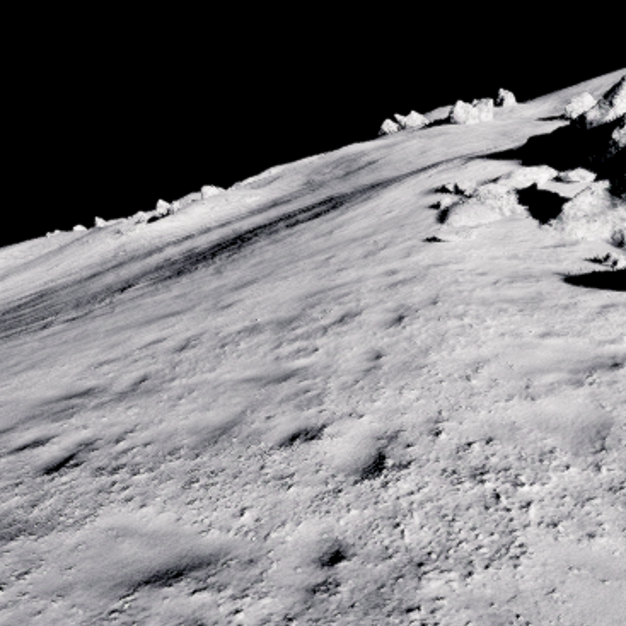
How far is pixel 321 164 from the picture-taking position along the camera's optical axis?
218 feet

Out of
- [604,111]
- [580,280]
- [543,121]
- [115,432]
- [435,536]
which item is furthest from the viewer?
[543,121]

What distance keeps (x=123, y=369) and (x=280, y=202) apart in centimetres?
3778

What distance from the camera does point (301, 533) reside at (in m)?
4.89

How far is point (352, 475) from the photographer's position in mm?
5635

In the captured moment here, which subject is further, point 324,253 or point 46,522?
point 324,253

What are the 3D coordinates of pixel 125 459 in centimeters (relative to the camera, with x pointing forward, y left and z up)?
(658, 242, -189)

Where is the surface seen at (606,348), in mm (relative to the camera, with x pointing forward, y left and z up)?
(7834, -3715, -533)

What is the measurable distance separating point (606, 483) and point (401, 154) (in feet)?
168

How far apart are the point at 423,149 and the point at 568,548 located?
5207 cm

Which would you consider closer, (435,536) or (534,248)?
(435,536)

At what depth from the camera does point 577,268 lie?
11.6 metres

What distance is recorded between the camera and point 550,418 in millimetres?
6302

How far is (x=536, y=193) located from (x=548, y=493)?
516 inches

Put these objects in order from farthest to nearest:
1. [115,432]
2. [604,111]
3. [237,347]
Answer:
[604,111]
[237,347]
[115,432]

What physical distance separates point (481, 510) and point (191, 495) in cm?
285

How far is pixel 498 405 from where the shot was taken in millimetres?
6627

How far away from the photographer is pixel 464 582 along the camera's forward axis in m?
4.17

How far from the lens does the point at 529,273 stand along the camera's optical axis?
11315 millimetres

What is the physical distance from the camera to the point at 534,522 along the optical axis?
4.80m

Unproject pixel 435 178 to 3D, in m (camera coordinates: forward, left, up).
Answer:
(20.90, -4.08, 4.57)

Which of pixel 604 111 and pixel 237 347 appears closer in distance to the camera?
pixel 237 347

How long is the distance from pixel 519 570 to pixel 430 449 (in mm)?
1745
